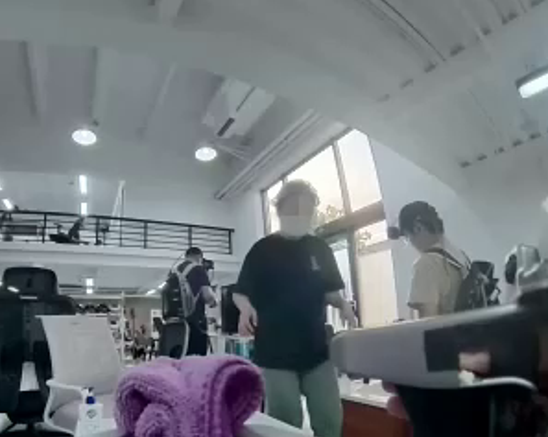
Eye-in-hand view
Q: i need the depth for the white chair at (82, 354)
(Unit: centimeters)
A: 103.4 centimeters
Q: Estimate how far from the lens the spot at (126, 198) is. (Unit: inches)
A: 246.8 inches
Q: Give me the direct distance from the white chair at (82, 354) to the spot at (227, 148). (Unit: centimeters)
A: 623.7 centimeters
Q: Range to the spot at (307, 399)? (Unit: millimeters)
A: 1162 millimeters
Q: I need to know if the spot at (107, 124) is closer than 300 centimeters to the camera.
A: No
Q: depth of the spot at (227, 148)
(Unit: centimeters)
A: 680.9 centimeters
